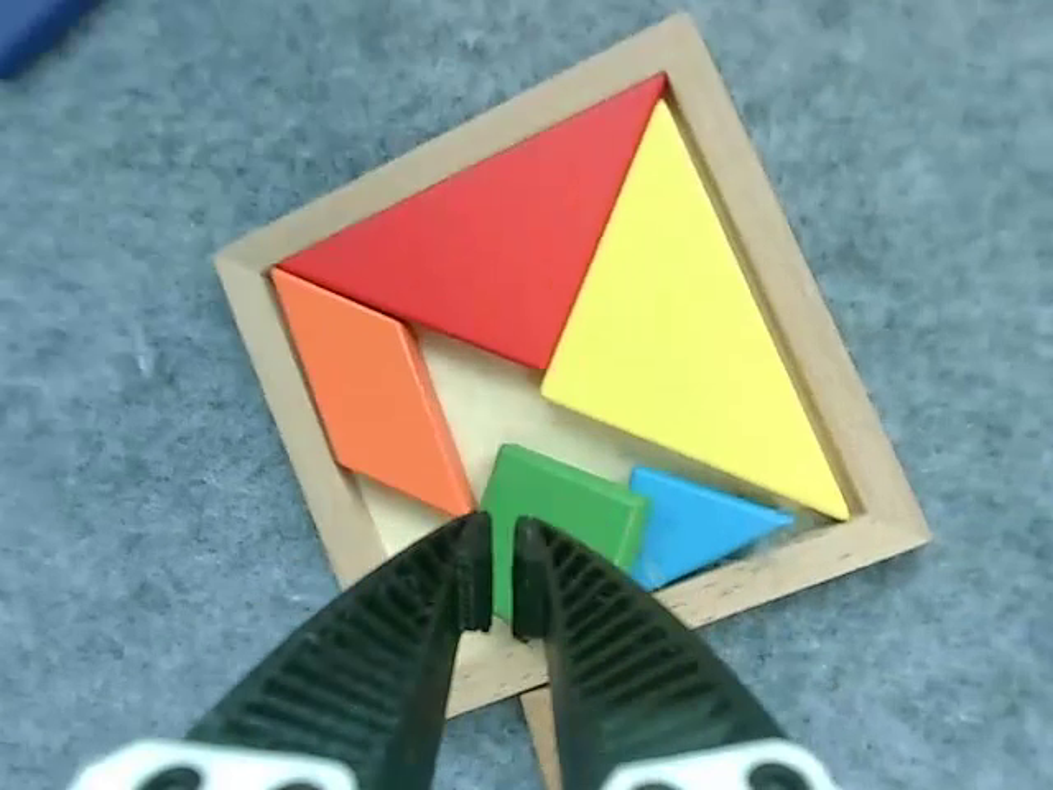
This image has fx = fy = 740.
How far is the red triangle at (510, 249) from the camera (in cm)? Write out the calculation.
True span ≈ 4.4 cm
Edge pixels: (470, 168), (556, 342)
Apparent span = √((556 - 470)² + (342 - 168)²) = 194 px
Depth = focal length · true span / apparent span = 740 · 4.4 / 194 = 16.8 cm
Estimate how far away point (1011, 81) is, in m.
0.154
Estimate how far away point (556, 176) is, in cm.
16.1
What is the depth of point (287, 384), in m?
0.175
